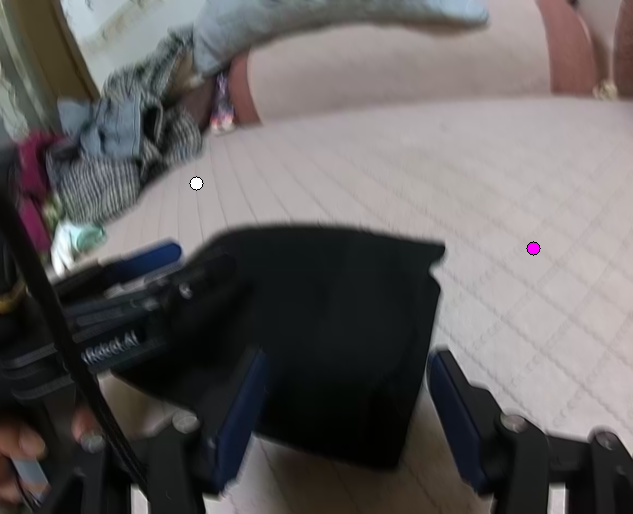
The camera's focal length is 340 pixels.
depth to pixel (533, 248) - 21.9 cm
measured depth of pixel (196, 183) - 53.7 cm
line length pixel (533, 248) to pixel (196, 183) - 50.0 cm
